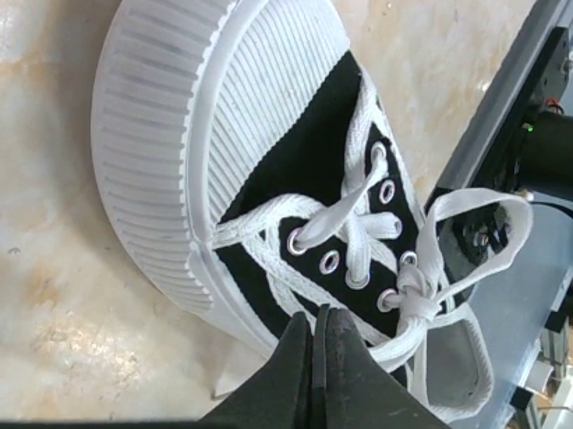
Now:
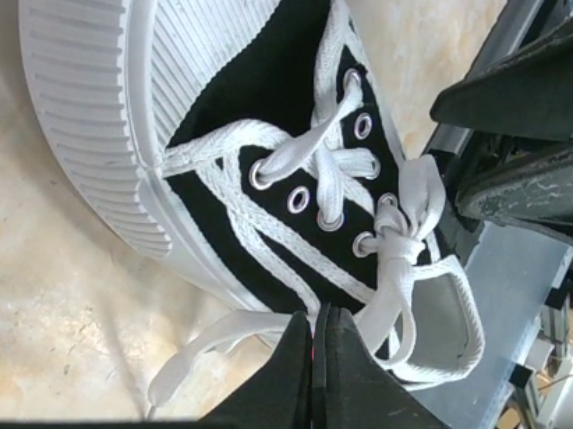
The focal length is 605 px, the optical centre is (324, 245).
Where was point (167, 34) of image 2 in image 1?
[224, 129]
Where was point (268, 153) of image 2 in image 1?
[304, 223]
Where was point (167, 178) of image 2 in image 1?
[216, 250]
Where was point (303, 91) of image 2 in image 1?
[333, 160]
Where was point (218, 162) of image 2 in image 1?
[261, 234]
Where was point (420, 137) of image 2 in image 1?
[430, 179]
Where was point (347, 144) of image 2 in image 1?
[373, 209]
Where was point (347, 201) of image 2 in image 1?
[374, 262]
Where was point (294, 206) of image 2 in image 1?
[326, 268]
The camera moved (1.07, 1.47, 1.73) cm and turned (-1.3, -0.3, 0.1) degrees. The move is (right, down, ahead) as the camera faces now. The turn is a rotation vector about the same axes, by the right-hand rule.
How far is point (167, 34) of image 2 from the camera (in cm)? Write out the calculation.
Same point in image 1: (224, 129)
Lens distortion: small
With the camera's turn undone = (224, 129) rotated by (1.3, 0.3, -0.1) degrees = (227, 115)
Shift in y = 115 - 34 = 81 px
Pixels from centre = 115 - 245 = -130 px
Depth = (focal length × move down - pixels from centre × move ahead) / shift = (605 × 1.47 - (-130) × 1.73) / 81 = (889.35 - (-224.9)) / 81 = 1114.25 / 81 = 13.8 cm
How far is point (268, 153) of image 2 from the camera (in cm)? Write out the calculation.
Same point in image 1: (304, 223)
Lens distortion: small
With the camera's turn undone = (304, 223) rotated by (1.3, 0.3, -0.1) degrees = (307, 209)
Shift in y = 209 - 153 = 56 px
Pixels from centre = 209 - 245 = -36 px
Depth = (focal length × move down - pixels from centre × move ahead) / shift = (605 × 1.47 - (-36) × 1.73) / 56 = (889.35 - (-62.28)) / 56 = 951.63 / 56 = 17.0 cm
